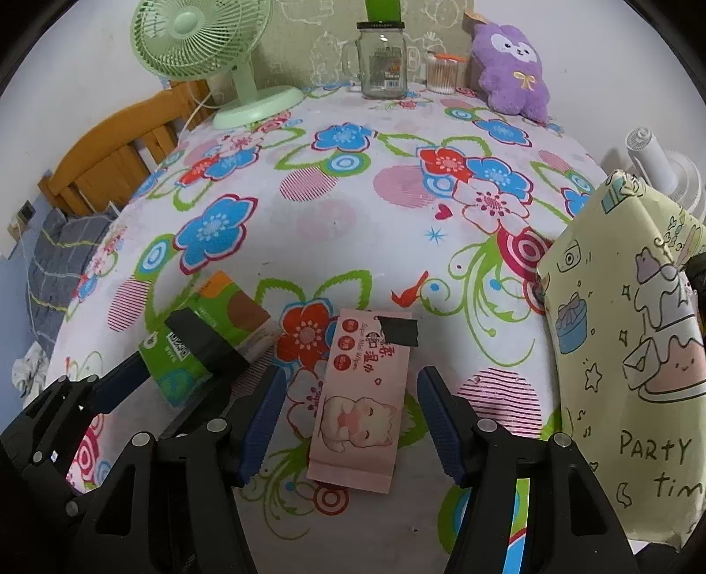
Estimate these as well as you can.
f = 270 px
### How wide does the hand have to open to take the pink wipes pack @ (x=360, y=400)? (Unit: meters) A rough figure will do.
I'd say 0.04 m.

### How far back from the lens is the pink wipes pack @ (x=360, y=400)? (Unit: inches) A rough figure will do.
About 5 in from the camera.

